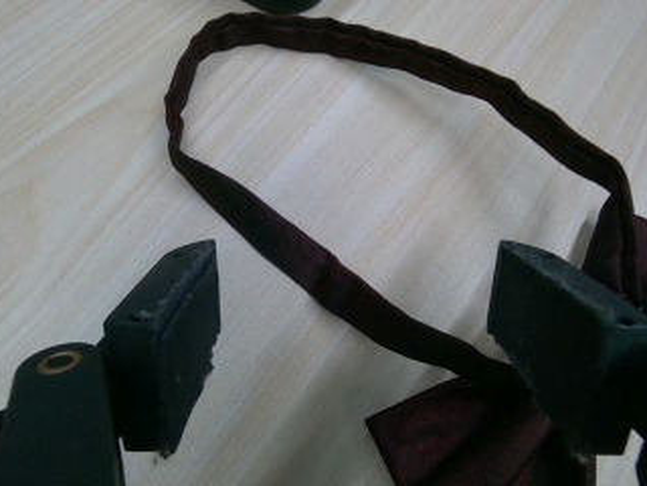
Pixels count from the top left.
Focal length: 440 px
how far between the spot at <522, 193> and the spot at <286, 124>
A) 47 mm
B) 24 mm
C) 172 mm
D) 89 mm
D)
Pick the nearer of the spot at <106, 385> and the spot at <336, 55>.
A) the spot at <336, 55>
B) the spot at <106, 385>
B)
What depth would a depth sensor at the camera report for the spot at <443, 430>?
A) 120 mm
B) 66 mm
A)
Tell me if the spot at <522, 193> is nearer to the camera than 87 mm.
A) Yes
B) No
B)
